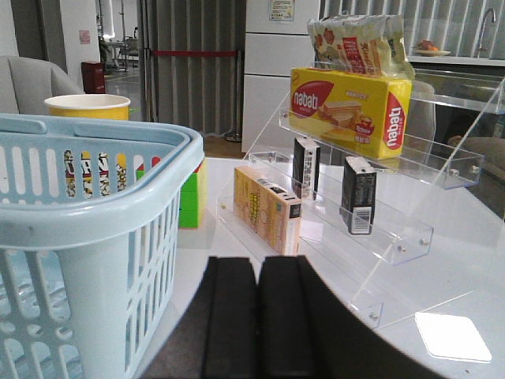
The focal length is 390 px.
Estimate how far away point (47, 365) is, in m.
0.270
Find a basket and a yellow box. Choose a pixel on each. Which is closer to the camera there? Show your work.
Basket: pixel (88, 227), depth ≈ 20.5 cm
Yellow box: pixel (357, 112), depth ≈ 47.1 cm
Compare the depths: 20.5 < 47.1
Answer: basket
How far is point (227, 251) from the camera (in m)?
0.530
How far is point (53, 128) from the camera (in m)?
0.414
